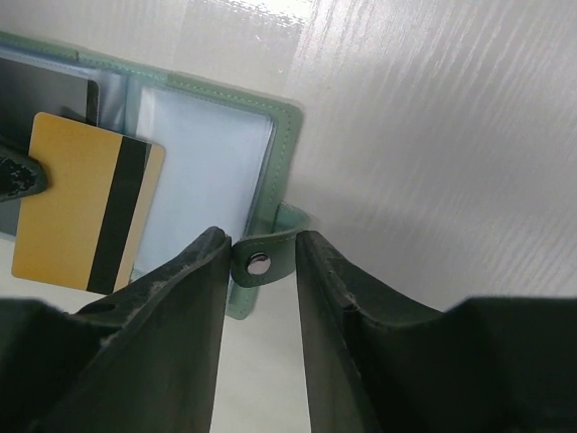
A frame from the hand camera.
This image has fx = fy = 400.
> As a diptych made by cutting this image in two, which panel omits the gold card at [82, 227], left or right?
Right.
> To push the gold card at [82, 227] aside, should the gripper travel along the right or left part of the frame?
Left.
